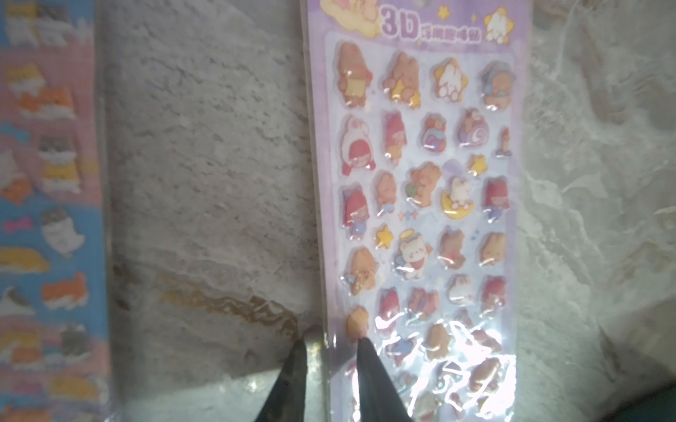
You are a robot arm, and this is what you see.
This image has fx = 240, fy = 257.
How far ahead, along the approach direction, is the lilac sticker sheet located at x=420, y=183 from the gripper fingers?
32 mm

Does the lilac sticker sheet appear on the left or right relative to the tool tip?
right

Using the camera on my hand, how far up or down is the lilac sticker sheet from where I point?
up by 55 mm

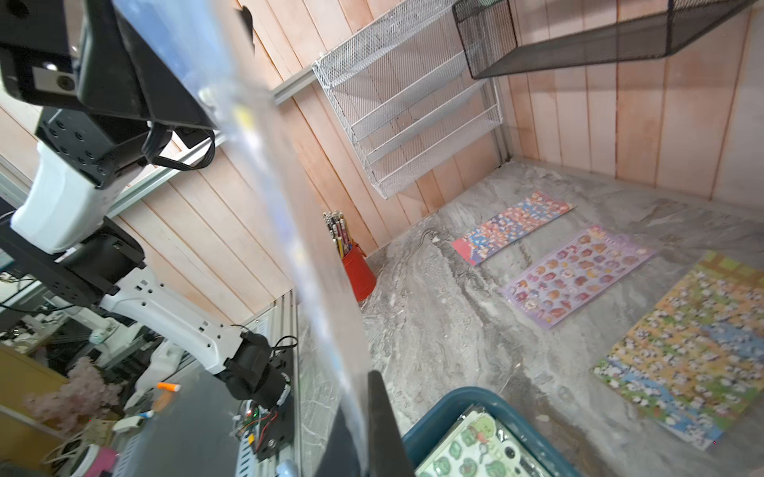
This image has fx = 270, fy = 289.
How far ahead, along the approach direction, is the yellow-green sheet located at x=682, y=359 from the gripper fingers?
143 mm

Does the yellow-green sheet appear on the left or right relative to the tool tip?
right

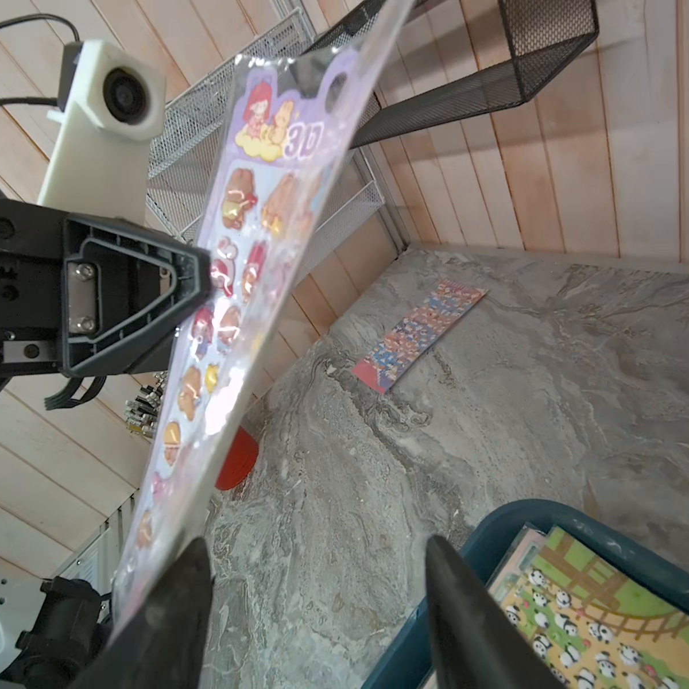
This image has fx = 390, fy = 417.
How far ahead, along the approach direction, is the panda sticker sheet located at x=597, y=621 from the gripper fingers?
84 mm

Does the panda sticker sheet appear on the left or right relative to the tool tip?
right

